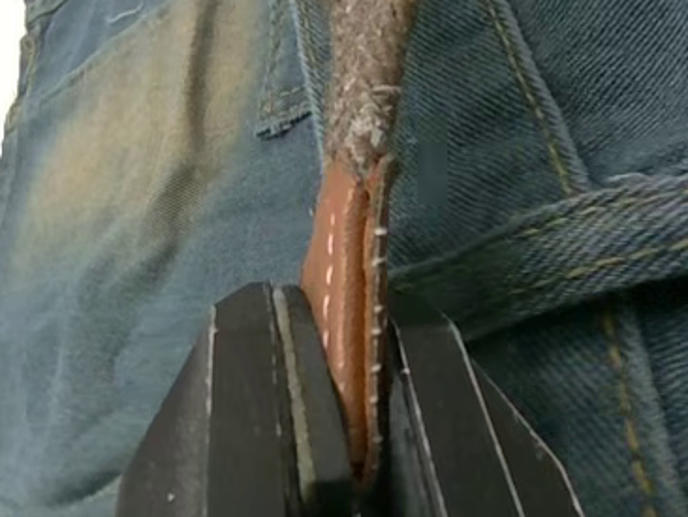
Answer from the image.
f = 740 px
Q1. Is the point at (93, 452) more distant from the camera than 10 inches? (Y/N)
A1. N

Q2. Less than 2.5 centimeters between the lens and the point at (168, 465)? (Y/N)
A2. N

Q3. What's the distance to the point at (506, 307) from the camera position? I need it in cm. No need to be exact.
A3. 11 centimeters

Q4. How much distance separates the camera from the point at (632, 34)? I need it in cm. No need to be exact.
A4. 12 centimeters

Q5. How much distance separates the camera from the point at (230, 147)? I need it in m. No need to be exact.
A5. 0.20 meters

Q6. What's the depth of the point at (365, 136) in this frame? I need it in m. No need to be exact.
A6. 0.08 meters

